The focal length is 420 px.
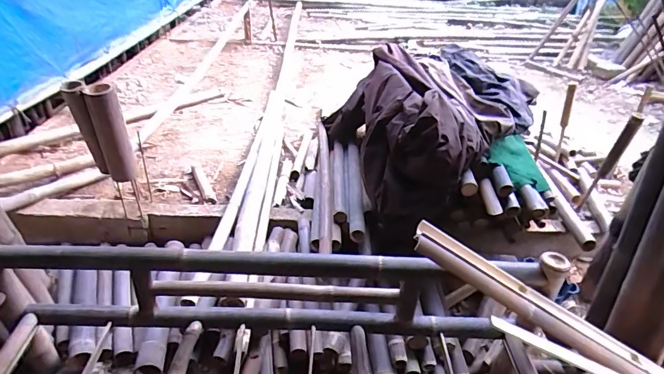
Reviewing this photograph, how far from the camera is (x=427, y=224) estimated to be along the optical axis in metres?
1.15

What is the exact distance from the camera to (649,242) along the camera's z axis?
1305mm

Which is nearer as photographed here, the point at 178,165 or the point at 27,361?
the point at 27,361

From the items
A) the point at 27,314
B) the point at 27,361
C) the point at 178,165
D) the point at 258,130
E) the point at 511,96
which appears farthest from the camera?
the point at 258,130

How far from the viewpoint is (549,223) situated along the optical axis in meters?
1.99

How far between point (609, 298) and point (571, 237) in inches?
24.43

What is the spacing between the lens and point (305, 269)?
1193 mm

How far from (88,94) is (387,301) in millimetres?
1208

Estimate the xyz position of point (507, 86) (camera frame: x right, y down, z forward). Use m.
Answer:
(0.842, -0.482, 1.996)

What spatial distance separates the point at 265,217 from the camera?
1909 mm

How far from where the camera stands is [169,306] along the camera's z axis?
1.35 meters

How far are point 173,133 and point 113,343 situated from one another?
4.400 feet

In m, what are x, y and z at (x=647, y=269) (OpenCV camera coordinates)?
(0.999, 0.260, 1.315)

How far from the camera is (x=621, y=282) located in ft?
4.54

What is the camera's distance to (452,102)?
1.71 meters

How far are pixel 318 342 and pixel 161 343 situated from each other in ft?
1.74

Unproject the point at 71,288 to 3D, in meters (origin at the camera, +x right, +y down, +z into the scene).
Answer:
(-1.069, 0.414, 1.704)

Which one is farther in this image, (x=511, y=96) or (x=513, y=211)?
(x=511, y=96)

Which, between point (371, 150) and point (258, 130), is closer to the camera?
point (371, 150)

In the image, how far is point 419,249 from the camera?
1134 mm

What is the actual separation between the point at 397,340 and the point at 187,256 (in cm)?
77.2

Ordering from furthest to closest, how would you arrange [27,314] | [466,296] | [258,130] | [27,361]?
[258,130], [466,296], [27,361], [27,314]

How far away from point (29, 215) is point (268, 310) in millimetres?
1223
